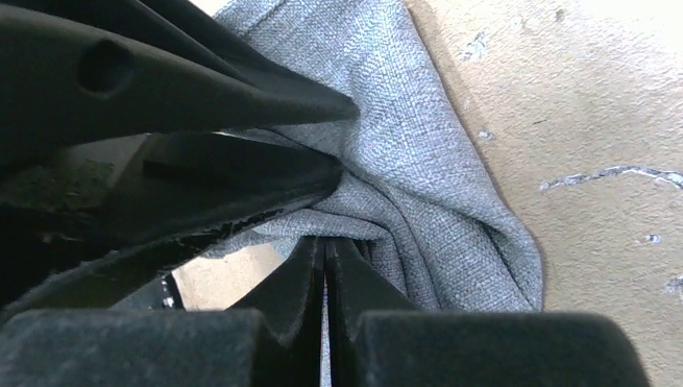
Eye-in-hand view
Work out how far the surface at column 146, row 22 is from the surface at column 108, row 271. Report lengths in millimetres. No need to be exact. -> About 53 millimeters
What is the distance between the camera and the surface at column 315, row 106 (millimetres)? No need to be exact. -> About 112 millimeters
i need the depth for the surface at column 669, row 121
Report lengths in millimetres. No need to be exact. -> About 90 millimeters
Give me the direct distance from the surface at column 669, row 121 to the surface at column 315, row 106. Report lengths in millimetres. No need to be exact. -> About 75 millimeters
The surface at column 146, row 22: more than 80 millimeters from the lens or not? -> Yes
